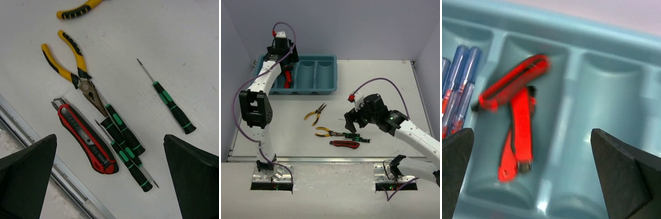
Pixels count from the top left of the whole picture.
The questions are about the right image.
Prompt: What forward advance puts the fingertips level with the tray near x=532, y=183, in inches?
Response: Roughly 0.8 inches ahead of the tips.

